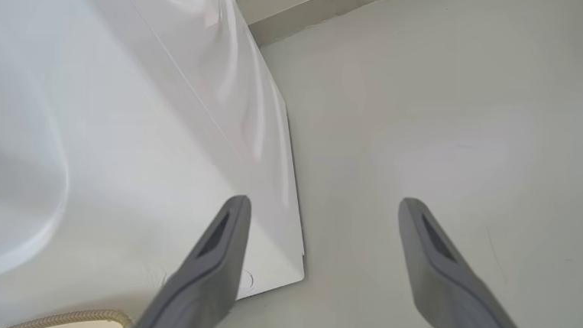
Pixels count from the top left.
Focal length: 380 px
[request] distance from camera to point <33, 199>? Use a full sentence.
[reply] In this image, the depth of point <33, 199> is roughly 35.1 cm.
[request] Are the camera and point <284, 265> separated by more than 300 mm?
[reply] yes
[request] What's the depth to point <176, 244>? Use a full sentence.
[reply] Point <176, 244> sits 38.5 cm from the camera.
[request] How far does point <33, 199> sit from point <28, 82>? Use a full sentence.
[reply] Point <28, 82> and point <33, 199> sit about 13.6 cm from each other.
